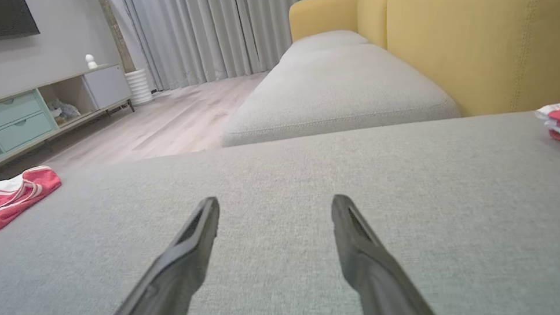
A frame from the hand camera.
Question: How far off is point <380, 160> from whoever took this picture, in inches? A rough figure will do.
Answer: Roughly 13 in

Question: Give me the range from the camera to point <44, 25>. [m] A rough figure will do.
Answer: Roughly 2.49 m

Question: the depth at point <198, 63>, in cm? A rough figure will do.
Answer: Roughly 386 cm

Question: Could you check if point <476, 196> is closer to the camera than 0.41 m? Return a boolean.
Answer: True

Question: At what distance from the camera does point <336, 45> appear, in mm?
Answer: Roughly 1638 mm

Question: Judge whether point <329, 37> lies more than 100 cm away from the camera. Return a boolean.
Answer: True

